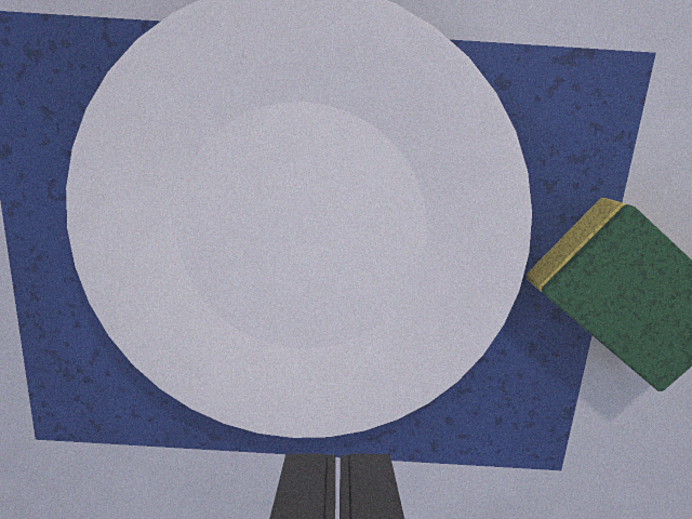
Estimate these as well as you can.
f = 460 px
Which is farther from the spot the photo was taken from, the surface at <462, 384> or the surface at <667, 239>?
The surface at <462, 384>
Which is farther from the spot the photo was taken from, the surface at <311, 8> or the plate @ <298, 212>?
The plate @ <298, 212>
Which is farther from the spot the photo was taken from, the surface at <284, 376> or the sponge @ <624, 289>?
The surface at <284, 376>
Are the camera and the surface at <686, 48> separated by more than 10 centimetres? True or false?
True
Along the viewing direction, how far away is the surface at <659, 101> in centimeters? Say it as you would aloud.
Twenty-four centimetres
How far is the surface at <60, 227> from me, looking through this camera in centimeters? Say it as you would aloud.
Twenty-seven centimetres
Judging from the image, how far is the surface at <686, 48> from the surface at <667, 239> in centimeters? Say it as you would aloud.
Ten centimetres
